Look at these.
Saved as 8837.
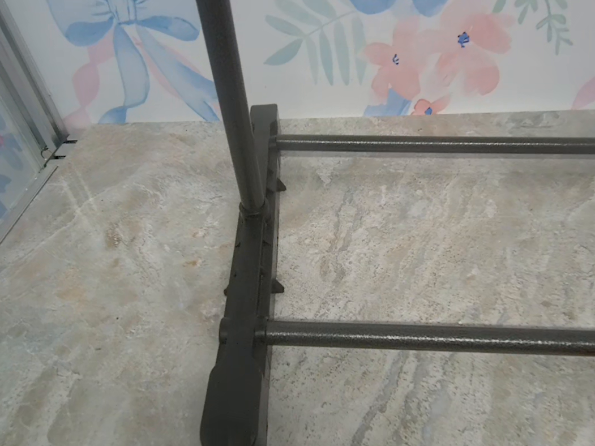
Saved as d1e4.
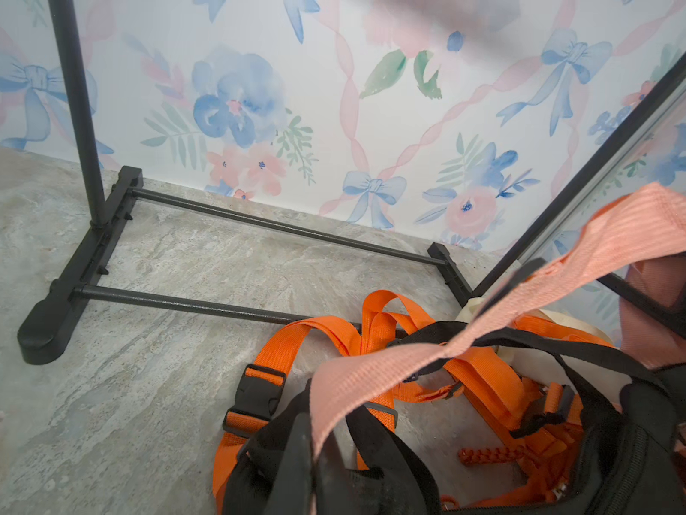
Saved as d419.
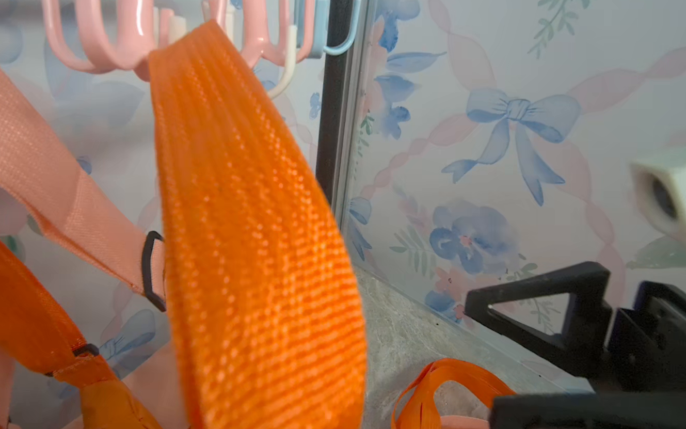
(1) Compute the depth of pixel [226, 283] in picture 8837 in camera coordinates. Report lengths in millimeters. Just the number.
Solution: 252
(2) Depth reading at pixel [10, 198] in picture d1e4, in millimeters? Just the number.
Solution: 317
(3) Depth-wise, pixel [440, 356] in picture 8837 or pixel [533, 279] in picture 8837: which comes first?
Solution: pixel [440, 356] in picture 8837
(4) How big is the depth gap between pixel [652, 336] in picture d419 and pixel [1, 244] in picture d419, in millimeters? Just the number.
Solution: 78
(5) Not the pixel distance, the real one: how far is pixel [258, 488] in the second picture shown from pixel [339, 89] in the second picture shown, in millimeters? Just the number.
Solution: 520
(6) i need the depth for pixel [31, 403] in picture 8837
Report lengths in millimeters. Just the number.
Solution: 202
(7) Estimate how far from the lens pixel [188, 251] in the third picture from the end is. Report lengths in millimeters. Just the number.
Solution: 277
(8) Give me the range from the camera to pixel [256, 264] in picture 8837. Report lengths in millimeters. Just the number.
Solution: 230
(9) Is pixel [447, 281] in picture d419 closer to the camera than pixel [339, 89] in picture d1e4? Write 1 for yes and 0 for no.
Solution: 0
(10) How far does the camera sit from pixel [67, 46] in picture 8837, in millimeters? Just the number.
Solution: 402
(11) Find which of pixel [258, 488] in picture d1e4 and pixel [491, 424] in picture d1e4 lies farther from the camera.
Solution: pixel [491, 424] in picture d1e4
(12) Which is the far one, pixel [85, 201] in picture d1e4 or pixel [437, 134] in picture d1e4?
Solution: pixel [437, 134] in picture d1e4
